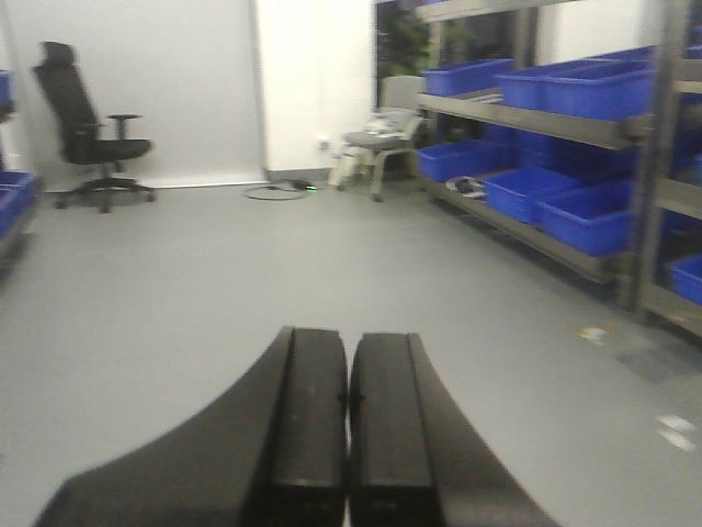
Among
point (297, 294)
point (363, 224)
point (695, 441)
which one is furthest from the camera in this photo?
point (363, 224)

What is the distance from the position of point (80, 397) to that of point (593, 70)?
237.4 cm

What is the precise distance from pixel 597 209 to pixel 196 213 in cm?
224.6

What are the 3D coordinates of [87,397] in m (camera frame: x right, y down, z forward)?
(-0.747, 0.473, 1.626)

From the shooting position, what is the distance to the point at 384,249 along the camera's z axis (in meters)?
2.756

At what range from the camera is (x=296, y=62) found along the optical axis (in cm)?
387.9

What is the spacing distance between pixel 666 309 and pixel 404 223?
1470 millimetres

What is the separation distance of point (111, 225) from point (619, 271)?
2.653m

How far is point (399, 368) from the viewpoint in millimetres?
98

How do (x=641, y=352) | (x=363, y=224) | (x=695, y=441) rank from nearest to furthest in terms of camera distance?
(x=695, y=441) < (x=641, y=352) < (x=363, y=224)

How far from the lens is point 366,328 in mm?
2033

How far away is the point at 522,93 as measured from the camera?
246.3 cm

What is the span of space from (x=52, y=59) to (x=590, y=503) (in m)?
3.671

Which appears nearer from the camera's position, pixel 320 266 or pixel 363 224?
pixel 320 266

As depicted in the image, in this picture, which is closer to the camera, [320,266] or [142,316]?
[142,316]

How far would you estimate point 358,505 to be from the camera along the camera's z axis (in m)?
0.073

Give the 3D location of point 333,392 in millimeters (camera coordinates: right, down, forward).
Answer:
(-1, 27, 94)

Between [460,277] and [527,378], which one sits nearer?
[527,378]

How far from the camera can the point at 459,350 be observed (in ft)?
6.112

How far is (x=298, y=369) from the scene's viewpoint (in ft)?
0.321

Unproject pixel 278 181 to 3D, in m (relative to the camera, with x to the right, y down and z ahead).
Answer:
(-0.456, -0.437, 4.105)

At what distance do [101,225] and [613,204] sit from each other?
8.966ft

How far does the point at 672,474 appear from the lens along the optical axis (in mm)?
1330
